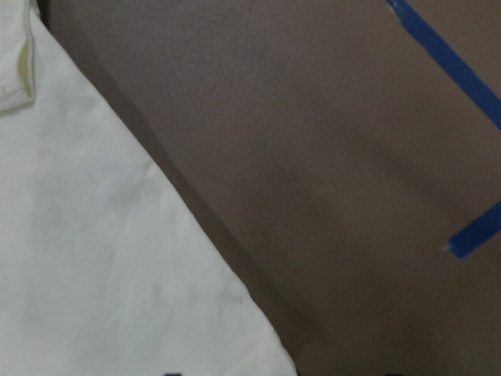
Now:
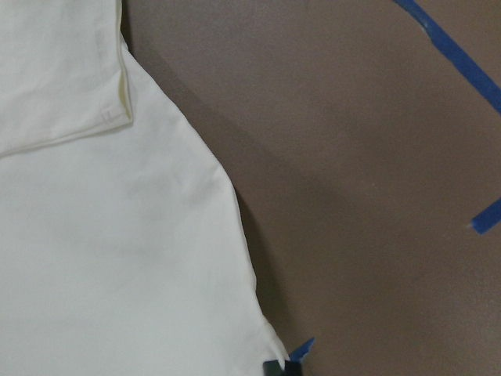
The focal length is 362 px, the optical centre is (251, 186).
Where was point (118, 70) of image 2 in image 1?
[22, 38]
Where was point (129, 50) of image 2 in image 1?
[42, 17]
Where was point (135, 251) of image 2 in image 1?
[19, 265]
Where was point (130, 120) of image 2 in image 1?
[30, 98]
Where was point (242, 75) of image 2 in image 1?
[175, 52]
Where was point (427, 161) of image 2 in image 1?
[395, 165]
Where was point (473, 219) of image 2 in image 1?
[450, 240]
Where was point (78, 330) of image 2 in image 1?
out of view
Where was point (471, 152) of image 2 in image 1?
[448, 155]
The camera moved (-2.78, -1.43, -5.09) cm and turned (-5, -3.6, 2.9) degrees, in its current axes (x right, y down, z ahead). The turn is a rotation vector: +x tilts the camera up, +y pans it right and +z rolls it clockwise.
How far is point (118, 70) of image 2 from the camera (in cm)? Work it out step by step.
Same point in image 1: (22, 38)
Lens distortion: small
Without the rotation = (22, 38) rotated by (5, 3.6, -2.9) degrees = (37, 18)
Parallax in x = 37 - 118 = -81 px
Pixels from centre = 37 - 251 = -214 px
Depth = (focal length * move right - pixels from centre * move ahead) / parallax = (362 * (-2.78) - (-214) * (-5.09)) / (-81) = (-1006.36 - 1089.26) / (-81) = -2095.62 / (-81) = 25.9 cm
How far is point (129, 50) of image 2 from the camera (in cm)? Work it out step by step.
Same point in image 1: (42, 17)
Lens distortion: small
Without the rotation = (42, 17) rotated by (5, 3.6, -2.9) degrees = (54, -6)
Parallax in x = 54 - 129 = -75 px
Pixels from centre = 54 - 251 = -197 px
Depth = (focal length * move right - pixels from centre * move ahead) / parallax = (362 * (-2.78) - (-197) * (-5.09)) / (-75) = (-1006.36 - 1002.73) / (-75) = -2009.09 / (-75) = 26.8 cm
